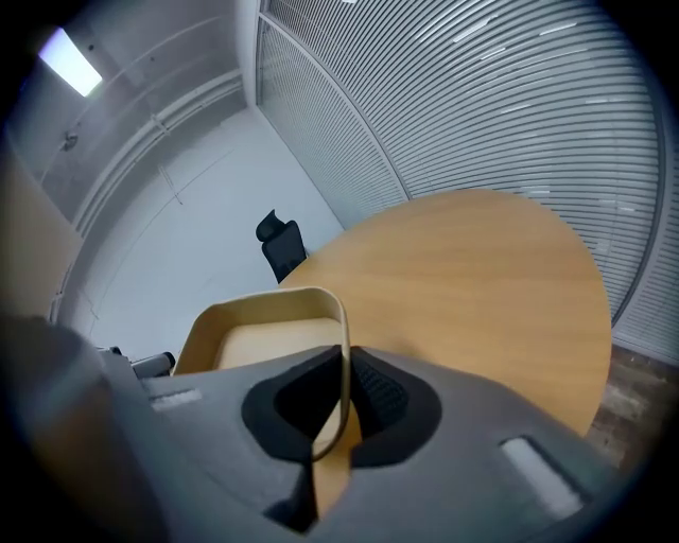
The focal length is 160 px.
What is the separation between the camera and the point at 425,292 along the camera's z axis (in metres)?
0.258

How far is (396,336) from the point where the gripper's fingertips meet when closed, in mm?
157

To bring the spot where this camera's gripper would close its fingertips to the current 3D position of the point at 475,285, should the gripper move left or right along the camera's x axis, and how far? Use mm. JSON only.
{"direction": "right", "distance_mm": 213}

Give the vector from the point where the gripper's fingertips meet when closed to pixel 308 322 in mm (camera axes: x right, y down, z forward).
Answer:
(-26, 0, 48)

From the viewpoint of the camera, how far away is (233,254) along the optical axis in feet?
5.602

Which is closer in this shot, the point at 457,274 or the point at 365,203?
the point at 457,274

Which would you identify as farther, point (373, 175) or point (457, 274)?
point (373, 175)

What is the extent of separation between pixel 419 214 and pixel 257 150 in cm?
201.2

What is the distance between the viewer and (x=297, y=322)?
0.512 feet

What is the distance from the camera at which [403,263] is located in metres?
0.361

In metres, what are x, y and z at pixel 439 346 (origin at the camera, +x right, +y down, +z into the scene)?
(0.125, 0.097, 0.174)

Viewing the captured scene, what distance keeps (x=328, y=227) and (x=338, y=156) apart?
91.9 centimetres

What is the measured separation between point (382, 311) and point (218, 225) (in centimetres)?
211.0

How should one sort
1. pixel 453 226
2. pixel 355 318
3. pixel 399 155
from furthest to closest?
pixel 399 155 → pixel 453 226 → pixel 355 318

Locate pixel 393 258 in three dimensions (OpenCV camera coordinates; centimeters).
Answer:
(13.5, -3.1, 40.5)

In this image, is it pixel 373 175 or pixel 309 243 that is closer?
pixel 373 175

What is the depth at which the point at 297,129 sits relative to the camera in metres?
1.169

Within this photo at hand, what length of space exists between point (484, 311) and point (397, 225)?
18.09 inches

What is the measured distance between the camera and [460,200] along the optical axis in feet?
1.419

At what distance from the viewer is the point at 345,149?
37.79 inches

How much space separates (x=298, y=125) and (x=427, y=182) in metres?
1.234

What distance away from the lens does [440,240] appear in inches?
13.54

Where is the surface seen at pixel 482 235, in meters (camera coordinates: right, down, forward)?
(0.294, -0.071, 0.267)

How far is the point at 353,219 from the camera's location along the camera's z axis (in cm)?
158.5

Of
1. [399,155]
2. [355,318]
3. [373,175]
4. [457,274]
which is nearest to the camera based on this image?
[457,274]

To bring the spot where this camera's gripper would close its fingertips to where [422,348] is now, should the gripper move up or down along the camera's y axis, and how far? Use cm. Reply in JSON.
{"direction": "down", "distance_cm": 5.1}

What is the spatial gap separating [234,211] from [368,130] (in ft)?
5.464
